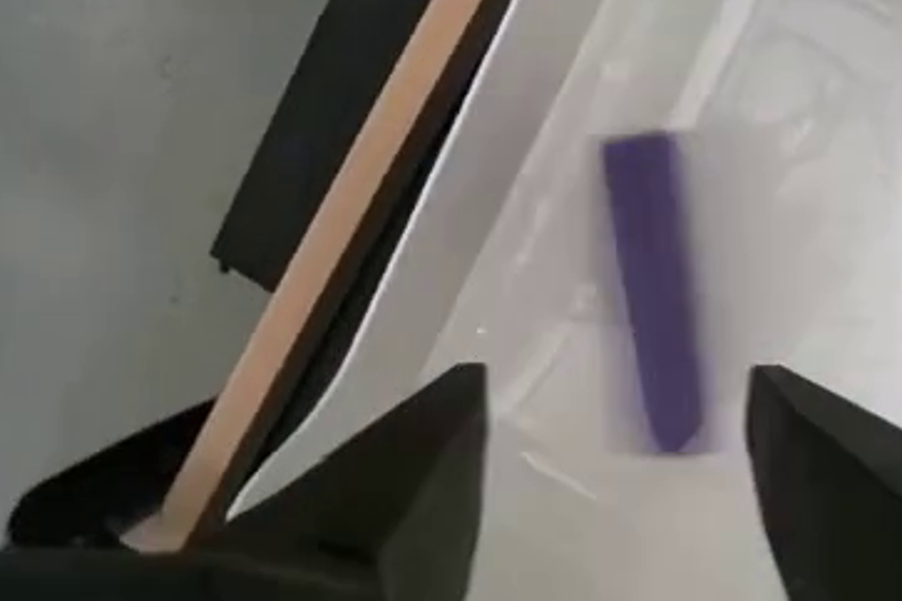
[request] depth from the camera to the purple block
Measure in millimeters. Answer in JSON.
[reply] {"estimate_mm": 197}
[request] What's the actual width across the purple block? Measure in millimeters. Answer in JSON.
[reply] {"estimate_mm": 18}
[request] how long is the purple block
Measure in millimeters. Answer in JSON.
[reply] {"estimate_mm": 83}
